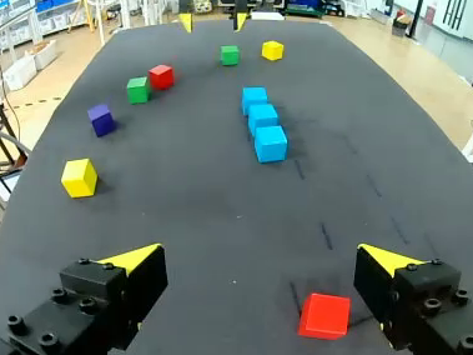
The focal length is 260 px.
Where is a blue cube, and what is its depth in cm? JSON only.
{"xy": [271, 139], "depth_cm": 29.2}
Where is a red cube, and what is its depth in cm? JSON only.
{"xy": [325, 315], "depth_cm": 15.9}
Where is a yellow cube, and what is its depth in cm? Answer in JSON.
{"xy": [80, 176], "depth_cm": 22.1}
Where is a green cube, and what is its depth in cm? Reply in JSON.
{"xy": [139, 89], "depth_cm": 35.8}
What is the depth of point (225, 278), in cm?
20.3
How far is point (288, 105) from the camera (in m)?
0.40
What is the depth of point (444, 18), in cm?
295.0
